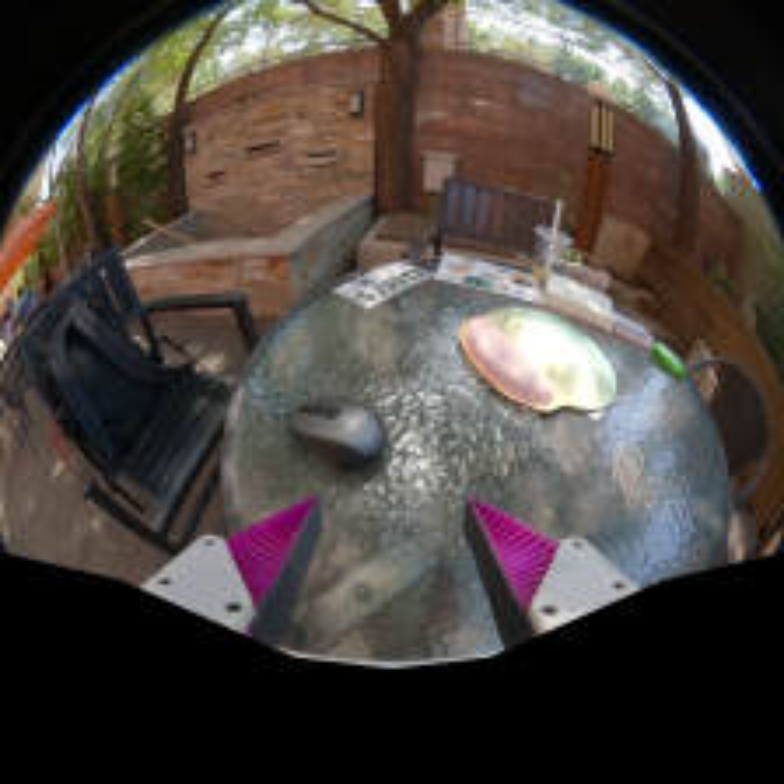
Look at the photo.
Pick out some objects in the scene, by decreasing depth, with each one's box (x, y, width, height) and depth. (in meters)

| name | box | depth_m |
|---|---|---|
| black outdoor chair | [402, 178, 154, 81] | 1.080 |
| white box | [542, 273, 74, 59] | 0.481 |
| iridescent mouse pad | [458, 308, 158, 102] | 0.374 |
| black computer mouse | [290, 396, 98, 76] | 0.247 |

